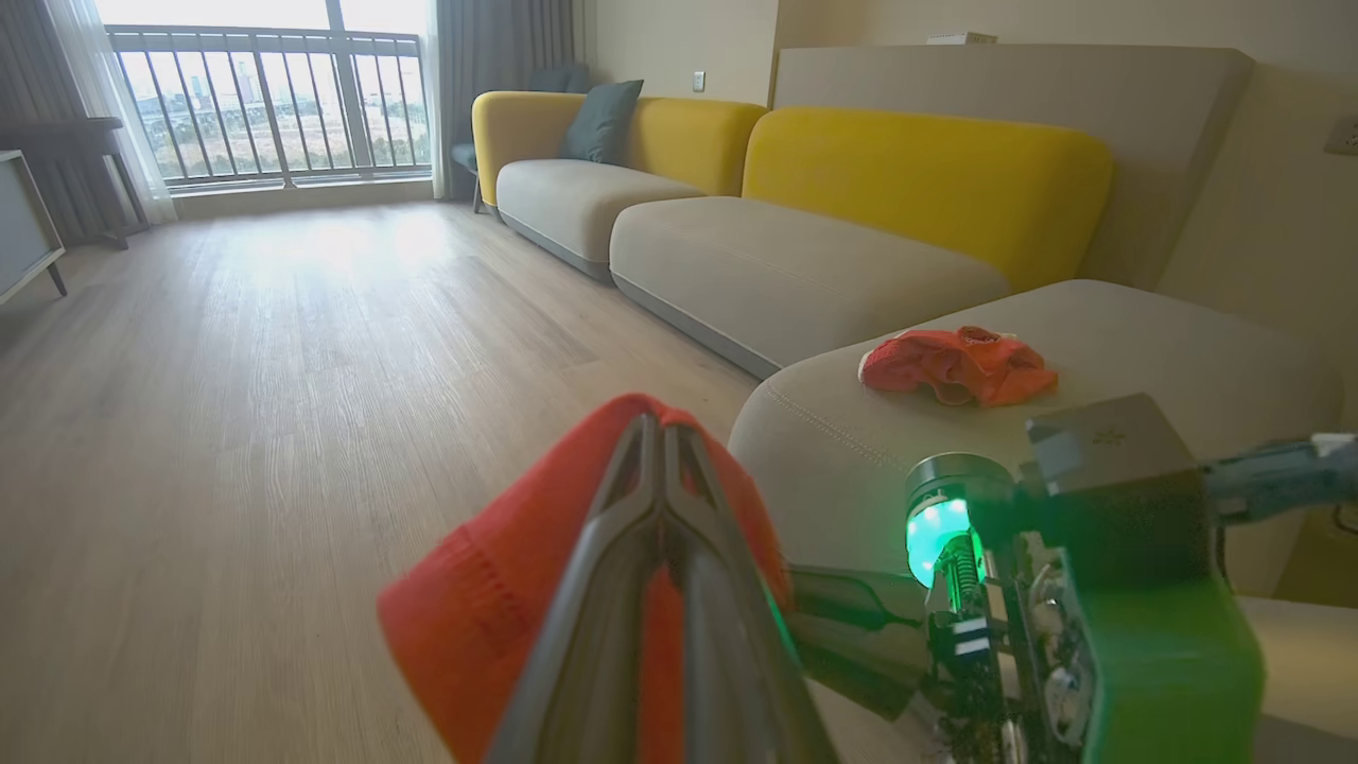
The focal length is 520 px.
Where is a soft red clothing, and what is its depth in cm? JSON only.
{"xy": [978, 367], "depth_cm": 60.7}
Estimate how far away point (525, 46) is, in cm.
344.9
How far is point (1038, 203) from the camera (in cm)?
131.5
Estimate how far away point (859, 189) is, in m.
1.667
